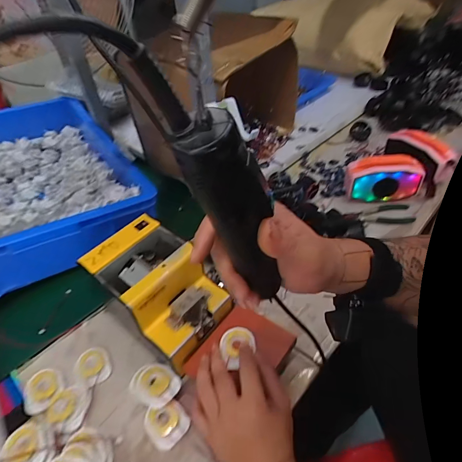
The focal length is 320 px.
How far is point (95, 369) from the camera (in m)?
0.495
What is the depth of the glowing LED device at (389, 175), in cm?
69.4
